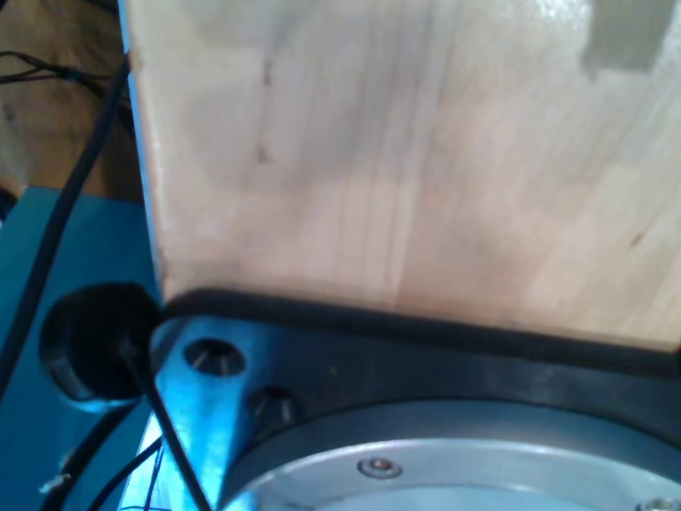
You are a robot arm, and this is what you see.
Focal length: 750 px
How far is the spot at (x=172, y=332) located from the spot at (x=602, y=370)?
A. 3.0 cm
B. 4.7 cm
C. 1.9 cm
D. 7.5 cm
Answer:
D
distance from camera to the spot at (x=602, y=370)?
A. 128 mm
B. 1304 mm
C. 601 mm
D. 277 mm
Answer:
A
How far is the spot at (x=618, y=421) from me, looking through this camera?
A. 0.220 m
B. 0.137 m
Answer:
B
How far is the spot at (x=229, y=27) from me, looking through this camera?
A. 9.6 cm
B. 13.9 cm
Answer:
A
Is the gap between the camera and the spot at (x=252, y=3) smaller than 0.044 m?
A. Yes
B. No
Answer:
B
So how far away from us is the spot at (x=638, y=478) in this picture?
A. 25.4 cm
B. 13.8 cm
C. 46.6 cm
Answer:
B
